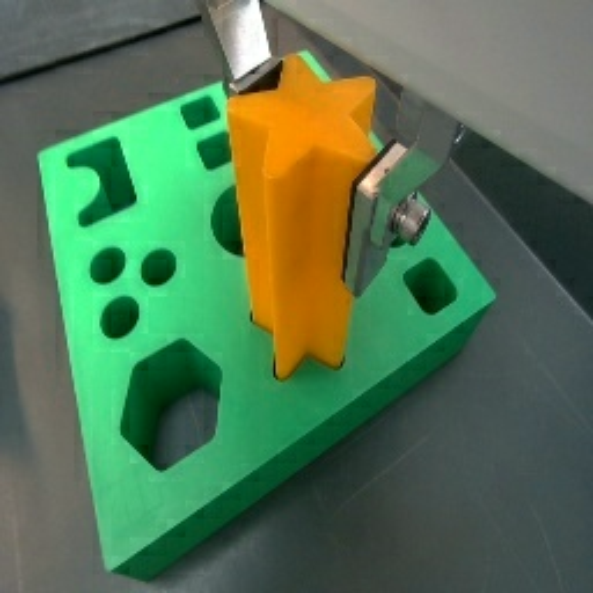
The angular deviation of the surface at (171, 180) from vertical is 89 degrees.
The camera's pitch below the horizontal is 56 degrees.
